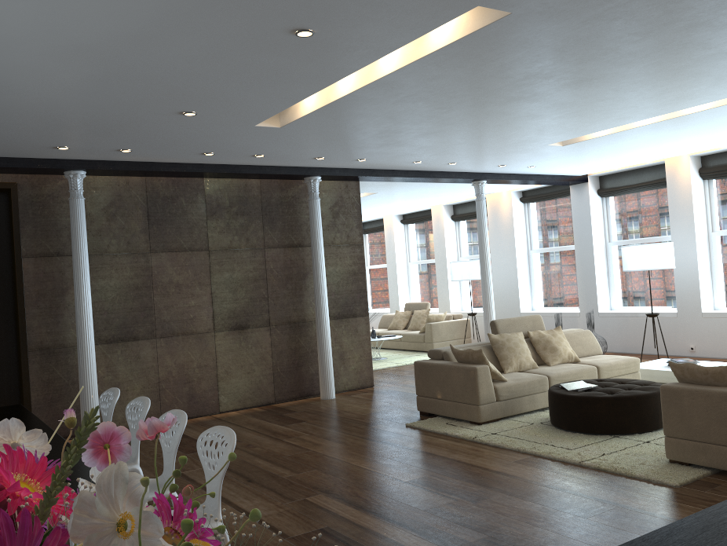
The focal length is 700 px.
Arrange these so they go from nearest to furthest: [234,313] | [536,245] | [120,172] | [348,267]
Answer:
[120,172] < [234,313] < [348,267] < [536,245]

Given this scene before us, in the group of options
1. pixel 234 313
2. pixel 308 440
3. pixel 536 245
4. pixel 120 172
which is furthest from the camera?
pixel 536 245

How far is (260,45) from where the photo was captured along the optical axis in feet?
14.0

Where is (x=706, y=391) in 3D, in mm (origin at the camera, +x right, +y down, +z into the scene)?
(2367, 817, 4831)

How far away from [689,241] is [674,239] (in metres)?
0.26

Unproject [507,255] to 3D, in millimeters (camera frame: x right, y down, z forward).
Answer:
(2798, -337, 13546)

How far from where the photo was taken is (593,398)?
608 centimetres

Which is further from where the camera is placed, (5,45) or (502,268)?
(502,268)

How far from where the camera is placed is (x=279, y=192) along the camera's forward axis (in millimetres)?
9115

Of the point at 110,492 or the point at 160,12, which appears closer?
the point at 110,492

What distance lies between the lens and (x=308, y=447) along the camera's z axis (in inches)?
254

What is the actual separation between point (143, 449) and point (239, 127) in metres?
3.27

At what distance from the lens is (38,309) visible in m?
7.45

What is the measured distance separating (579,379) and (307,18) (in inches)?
205

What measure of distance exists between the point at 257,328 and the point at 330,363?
1.05m

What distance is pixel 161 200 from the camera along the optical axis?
27.0ft

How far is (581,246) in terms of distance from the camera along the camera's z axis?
12066 mm

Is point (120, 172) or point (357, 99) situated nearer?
point (357, 99)

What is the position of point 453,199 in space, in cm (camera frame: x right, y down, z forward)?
(183, -149, 1416)

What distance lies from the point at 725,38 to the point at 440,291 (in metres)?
10.7

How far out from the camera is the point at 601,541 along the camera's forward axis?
3.81 m

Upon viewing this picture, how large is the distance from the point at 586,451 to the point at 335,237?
193 inches

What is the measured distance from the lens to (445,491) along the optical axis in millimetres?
4874
